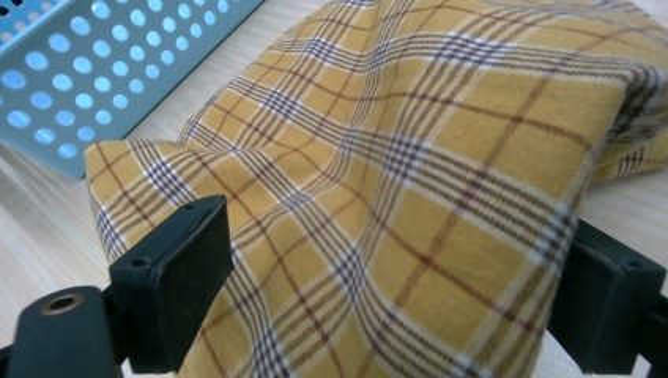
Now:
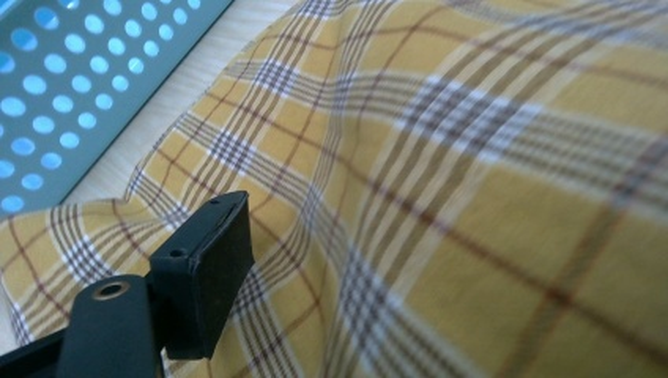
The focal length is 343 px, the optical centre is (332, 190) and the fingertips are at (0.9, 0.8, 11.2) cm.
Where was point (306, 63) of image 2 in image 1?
[346, 41]
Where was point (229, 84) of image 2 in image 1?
[277, 56]
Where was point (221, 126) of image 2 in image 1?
[272, 86]
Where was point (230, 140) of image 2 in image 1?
[281, 96]
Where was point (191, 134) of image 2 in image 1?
[244, 92]
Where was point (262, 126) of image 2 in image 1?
[307, 86]
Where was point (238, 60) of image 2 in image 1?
[284, 39]
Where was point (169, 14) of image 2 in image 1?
[213, 4]
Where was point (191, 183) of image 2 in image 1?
[245, 128]
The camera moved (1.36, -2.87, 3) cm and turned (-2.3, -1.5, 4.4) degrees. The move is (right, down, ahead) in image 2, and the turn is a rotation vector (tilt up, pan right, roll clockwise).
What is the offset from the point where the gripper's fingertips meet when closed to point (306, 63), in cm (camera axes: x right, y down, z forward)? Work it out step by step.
Same point in image 1: (346, 41)
Lens distortion: small
With the camera's turn undone = (346, 41) rotated by (2.3, 1.5, -4.4) degrees = (343, 23)
Parallax in y = 23 - 63 = -40 px
Pixels from centre = 23 - 190 = -167 px
Depth = (focal length × move down - pixels from centre × move ahead) / parallax = (343 × (-2.87) - (-167) × 3) / (-40) = (-984.41 - (-501)) / (-40) = -483.41 / (-40) = 12.1 cm
Right of the camera = (x - centre x) × depth / focal length = (306 - 332) × 12.1 / 343 = -0.9 cm
Down from the camera = (y - centre y) × depth / focal length = (63 - 190) × 12.1 / 343 = -4.5 cm
Offset = (right, down, depth) - fingertips = (-0.9, -4.5, 12.1) - (0.9, 0.8, 11.2) = (-1.8, -5.3, 0.9) cm
Between the fingers? no
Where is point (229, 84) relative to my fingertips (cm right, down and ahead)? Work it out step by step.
Same point in image 1: (277, 56)
Lens distortion: small
With the camera's turn undone = (277, 56) rotated by (2.3, 1.5, -4.4) degrees = (275, 45)
Parallax in x = 275 - 229 = 46 px
Pixels from centre = 275 - 332 = -57 px
Depth = (focal length × move right - pixels from centre × move ahead) / parallax = (343 × 1.36 - (-57) × 3) / 46 = (466.48 - (-171)) / 46 = 637.48 / 46 = 13.9 cm
Right of the camera = (x - centre x) × depth / focal length = (229 - 332) × 13.9 / 343 = -4.2 cm
Down from the camera = (y - centre y) × depth / focal length = (84 - 190) × 13.9 / 343 = -4.3 cm
Offset = (right, down, depth) - fingertips = (-4.2, -4.3, 13.9) - (0.9, 0.8, 11.2) = (-5.1, -5.1, 2.7) cm
Between the fingers? no
